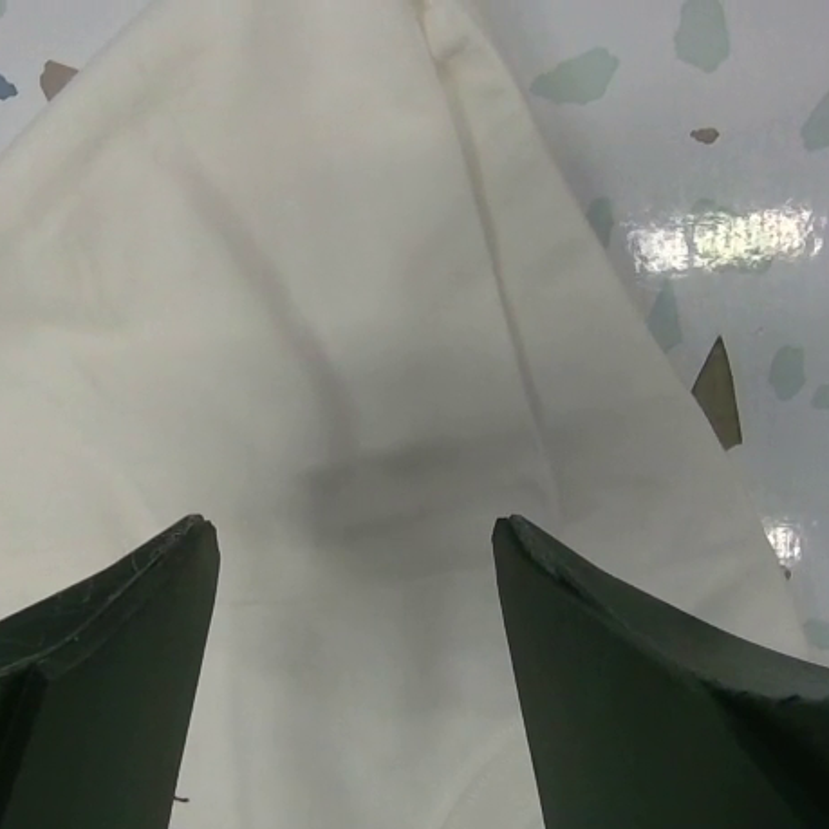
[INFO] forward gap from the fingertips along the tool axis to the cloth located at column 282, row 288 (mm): 61
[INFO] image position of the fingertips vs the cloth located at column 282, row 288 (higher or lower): lower
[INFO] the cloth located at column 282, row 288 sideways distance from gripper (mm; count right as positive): -18
